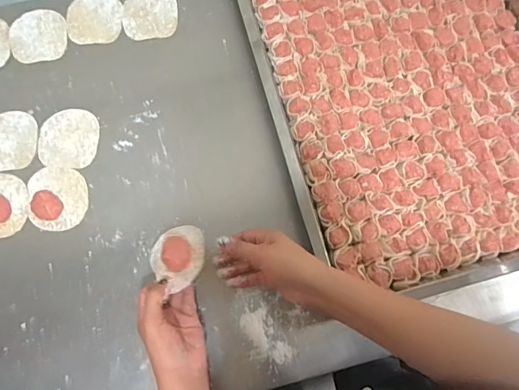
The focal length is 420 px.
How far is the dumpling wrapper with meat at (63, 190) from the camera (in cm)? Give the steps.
Endpoints: (58, 168), (58, 232)
Physical span ≈ 8.4 cm
Span in the image = 232 - 168 = 64 px
Depth = focal length · physical span / span in the image = 420 · 8.4 / 64 = 55.1 cm
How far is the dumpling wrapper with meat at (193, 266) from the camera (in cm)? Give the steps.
Endpoints: (177, 226), (177, 293)
Physical span ≈ 7.5 cm
Span in the image = 293 - 226 = 67 px
Depth = focal length · physical span / span in the image = 420 · 7.5 / 67 = 47.0 cm
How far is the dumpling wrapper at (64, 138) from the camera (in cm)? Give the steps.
Endpoints: (38, 138), (99, 138)
Physical span ≈ 8.4 cm
Span in the image = 99 - 38 = 61 px
Depth = focal length · physical span / span in the image = 420 · 8.4 / 61 = 57.8 cm
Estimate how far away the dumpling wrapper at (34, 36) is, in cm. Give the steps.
Endpoints: (8, 36), (67, 36)
Physical span ≈ 8.6 cm
Span in the image = 67 - 8 = 59 px
Depth = focal length · physical span / span in the image = 420 · 8.6 / 59 = 61.2 cm
